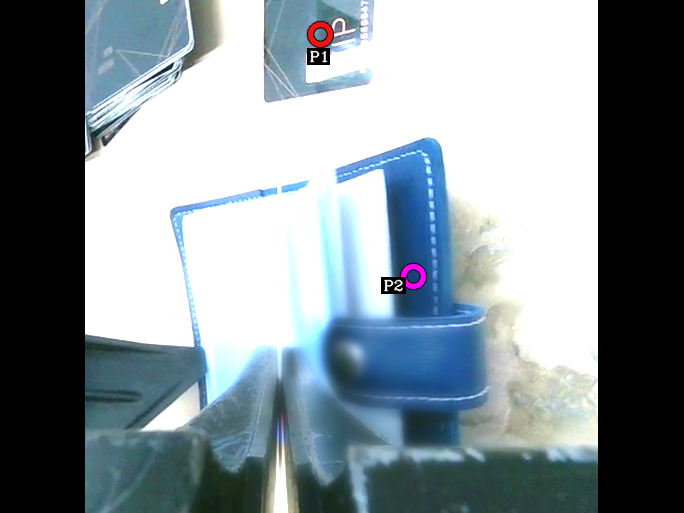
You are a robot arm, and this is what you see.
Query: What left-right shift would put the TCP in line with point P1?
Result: The left-right offset of point P1 with respect to the end effector is 0.6 inches to the right.
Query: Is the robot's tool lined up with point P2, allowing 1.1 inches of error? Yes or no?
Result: No.
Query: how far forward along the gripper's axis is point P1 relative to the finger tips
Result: Looking down the gripper's axis, the fingertips are behind point P1 by 4.5 inches.
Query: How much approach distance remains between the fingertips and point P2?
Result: Along the gripper's pointing direction, point P2 lies ahead of the fingertips by 0.4 inches.
